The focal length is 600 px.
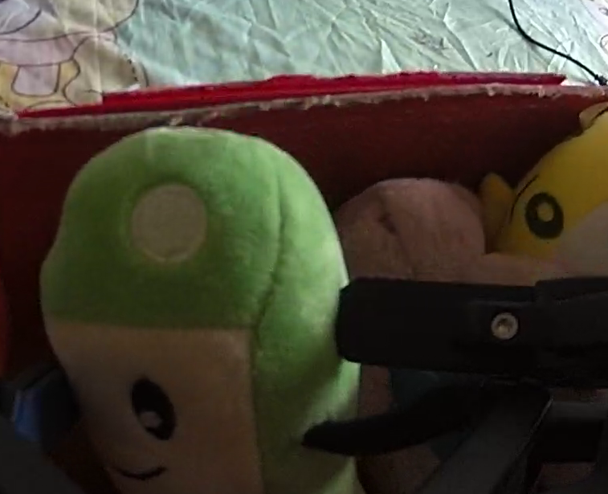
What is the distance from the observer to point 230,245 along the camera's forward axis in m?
0.099

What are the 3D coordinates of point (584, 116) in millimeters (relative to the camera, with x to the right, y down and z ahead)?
(122, -54, 234)

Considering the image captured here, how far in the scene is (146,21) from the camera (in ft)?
1.301

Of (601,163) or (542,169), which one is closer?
(601,163)

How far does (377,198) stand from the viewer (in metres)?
0.206

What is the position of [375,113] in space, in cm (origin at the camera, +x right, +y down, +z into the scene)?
(2.5, -4.6, 20.3)

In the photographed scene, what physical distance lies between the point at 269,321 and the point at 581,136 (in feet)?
0.567

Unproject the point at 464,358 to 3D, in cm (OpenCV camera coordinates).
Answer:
(3.0, 2.1, 10.6)

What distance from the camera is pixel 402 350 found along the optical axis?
110 mm

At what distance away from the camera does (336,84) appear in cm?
19.6

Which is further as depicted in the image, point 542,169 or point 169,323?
point 542,169

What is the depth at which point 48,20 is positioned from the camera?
1.236ft

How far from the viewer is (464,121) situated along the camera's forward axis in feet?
0.728

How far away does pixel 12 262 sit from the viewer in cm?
20.8

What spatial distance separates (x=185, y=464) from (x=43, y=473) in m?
0.048

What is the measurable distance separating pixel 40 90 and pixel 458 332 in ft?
1.058

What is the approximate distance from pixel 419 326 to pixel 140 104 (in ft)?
0.366

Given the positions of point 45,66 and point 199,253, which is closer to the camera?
point 199,253

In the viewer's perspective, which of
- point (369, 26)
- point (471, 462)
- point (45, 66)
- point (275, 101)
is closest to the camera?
point (471, 462)

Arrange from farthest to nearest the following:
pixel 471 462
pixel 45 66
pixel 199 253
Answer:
1. pixel 45 66
2. pixel 199 253
3. pixel 471 462

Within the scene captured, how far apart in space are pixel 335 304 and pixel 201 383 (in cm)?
2.9

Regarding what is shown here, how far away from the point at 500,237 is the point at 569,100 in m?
0.067

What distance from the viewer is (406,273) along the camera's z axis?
0.647 ft
